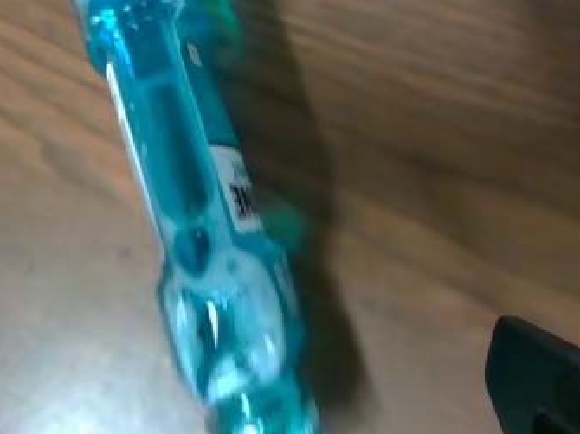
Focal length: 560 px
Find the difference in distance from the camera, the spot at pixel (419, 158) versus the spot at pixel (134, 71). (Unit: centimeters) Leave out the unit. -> 7
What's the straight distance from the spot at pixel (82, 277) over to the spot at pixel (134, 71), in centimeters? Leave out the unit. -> 9
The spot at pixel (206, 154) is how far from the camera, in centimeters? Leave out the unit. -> 14
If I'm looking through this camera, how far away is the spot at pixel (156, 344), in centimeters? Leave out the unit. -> 20
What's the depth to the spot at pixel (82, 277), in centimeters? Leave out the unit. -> 20
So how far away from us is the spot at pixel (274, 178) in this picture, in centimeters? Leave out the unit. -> 21
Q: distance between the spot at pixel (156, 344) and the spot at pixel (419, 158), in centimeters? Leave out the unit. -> 11
